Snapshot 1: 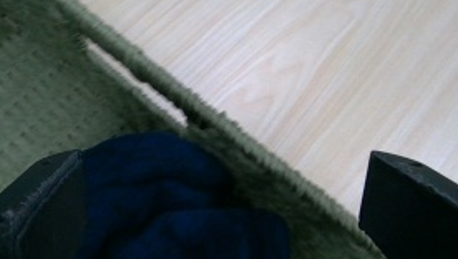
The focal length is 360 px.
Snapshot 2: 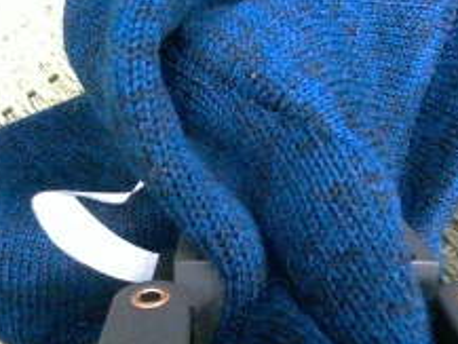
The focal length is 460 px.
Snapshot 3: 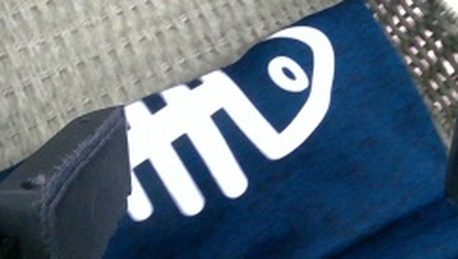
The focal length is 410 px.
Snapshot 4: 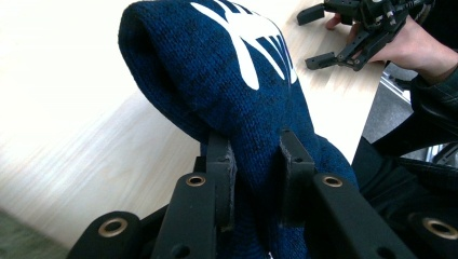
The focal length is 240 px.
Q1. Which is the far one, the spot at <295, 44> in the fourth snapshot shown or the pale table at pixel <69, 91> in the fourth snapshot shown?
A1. the spot at <295, 44> in the fourth snapshot shown

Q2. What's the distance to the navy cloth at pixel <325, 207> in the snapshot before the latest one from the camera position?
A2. approx. 216 millimeters

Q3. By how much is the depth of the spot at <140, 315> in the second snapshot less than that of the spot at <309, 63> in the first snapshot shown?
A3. 243 millimeters

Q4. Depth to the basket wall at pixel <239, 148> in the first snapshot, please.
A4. approx. 151 millimeters

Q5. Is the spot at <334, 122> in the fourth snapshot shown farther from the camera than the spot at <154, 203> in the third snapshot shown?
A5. yes

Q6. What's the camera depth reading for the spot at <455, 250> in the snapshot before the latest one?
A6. approx. 208 millimeters

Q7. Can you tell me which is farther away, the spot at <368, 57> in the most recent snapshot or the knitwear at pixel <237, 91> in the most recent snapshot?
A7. the spot at <368, 57> in the most recent snapshot

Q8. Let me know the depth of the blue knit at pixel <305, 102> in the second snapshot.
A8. approx. 80 millimeters

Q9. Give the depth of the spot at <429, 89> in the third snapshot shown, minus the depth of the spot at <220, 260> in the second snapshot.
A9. 166 millimeters

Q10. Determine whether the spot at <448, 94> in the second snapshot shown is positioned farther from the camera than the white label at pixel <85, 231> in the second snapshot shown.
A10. no

